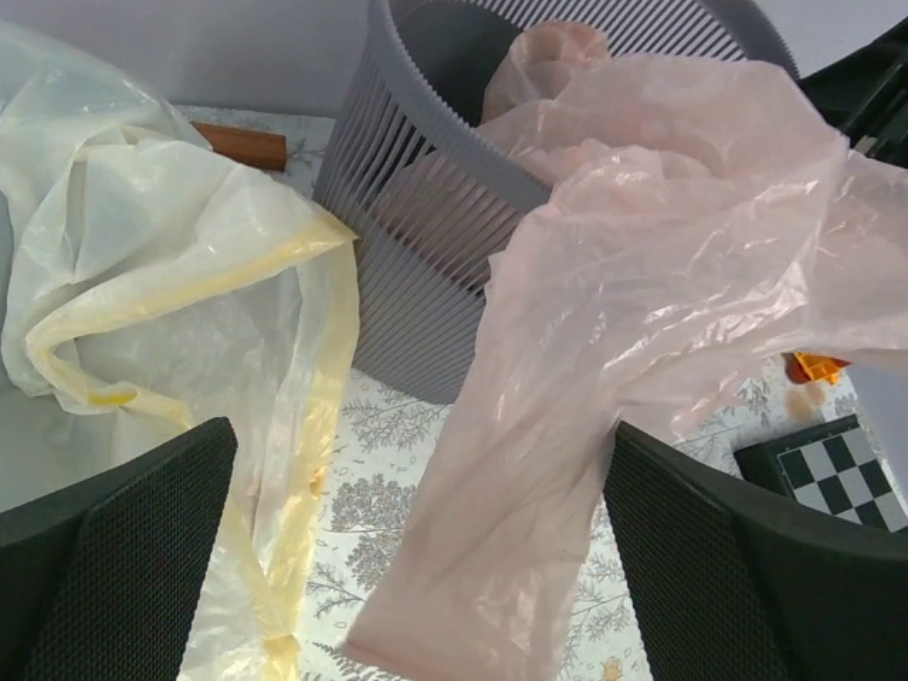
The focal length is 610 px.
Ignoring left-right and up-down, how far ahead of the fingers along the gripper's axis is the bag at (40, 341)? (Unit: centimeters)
13.3
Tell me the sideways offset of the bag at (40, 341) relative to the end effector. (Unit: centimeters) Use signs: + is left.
20.9
